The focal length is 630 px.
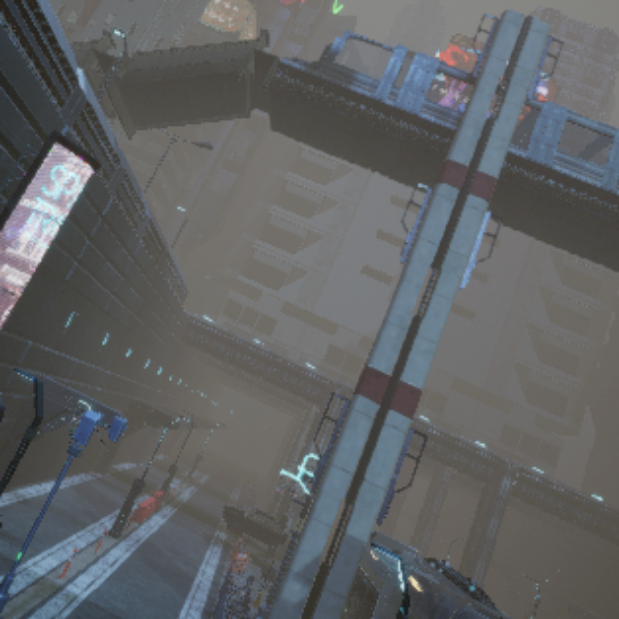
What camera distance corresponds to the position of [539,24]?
88.3 feet

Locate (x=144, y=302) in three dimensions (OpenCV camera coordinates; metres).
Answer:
(-9.40, -0.61, 35.46)

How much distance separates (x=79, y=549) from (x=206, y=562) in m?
9.00

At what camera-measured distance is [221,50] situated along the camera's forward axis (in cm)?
2749

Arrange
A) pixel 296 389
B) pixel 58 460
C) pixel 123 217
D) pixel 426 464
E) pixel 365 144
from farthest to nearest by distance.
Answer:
pixel 426 464, pixel 296 389, pixel 58 460, pixel 365 144, pixel 123 217

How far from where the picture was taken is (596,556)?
60446 millimetres

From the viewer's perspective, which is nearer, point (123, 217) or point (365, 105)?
point (123, 217)

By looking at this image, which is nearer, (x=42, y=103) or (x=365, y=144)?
(x=42, y=103)

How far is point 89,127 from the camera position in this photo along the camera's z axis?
19.7 metres

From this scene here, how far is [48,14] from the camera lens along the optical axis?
14.9 meters

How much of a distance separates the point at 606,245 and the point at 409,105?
11.0 metres

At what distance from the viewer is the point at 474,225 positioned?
986 inches

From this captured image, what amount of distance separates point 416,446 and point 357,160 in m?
26.5

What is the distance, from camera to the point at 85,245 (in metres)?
22.8

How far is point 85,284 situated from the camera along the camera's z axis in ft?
80.5

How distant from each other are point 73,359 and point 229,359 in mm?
23434

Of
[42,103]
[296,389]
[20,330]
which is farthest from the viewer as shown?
[296,389]

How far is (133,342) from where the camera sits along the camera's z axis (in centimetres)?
3687

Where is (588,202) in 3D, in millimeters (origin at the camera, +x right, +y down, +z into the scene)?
(11681, -4754, 27154)

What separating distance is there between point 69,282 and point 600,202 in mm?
21740

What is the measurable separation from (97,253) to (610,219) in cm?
2119

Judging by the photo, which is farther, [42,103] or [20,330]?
[20,330]

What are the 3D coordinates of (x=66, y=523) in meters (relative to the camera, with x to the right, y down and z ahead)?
(-10.11, 8.53, 26.98)
